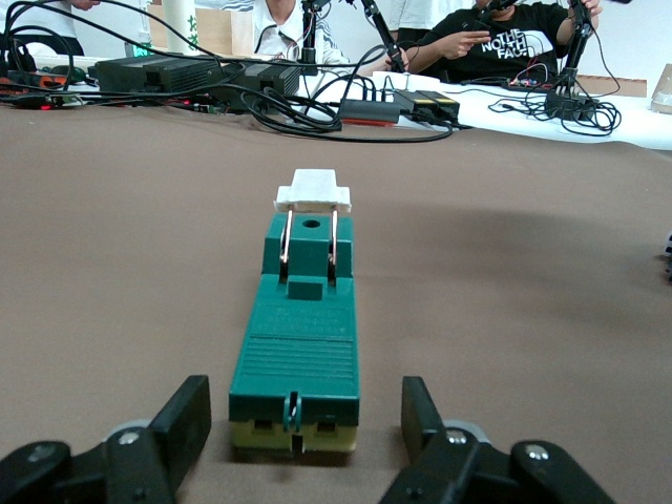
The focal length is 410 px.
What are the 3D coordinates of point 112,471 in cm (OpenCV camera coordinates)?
(-5.2, 5.0, 9.4)

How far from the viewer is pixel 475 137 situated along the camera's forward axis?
58.2 centimetres

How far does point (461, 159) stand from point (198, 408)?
0.428 metres

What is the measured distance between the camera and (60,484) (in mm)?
98

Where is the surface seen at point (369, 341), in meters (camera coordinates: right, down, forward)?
(0.015, 0.042, 0.198)

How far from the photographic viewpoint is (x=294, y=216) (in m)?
0.205

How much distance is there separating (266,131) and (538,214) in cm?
34.8

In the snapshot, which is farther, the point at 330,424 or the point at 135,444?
the point at 330,424

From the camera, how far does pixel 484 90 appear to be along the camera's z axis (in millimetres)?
1051

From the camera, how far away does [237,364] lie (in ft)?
0.467

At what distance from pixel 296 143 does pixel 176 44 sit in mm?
579

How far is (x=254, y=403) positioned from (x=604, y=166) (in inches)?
20.84

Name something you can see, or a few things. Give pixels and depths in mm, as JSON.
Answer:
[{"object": "load switch", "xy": [298, 336], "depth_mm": 155}]

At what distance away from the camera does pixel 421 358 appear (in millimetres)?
190

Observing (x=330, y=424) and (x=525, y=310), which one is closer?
(x=330, y=424)

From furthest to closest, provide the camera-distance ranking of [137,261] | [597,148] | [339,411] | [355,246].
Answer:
[597,148] → [355,246] → [137,261] → [339,411]

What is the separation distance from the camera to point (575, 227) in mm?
333

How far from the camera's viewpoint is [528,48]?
1347 mm
